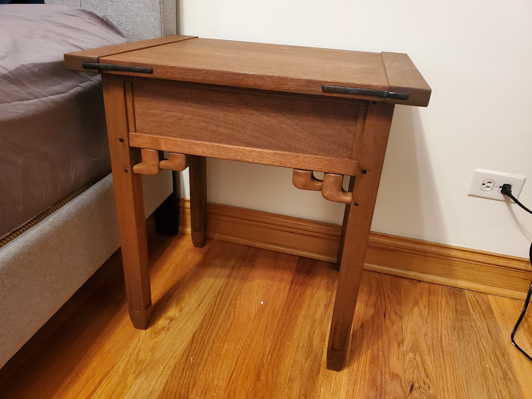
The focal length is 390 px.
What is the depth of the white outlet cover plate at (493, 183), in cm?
95.1
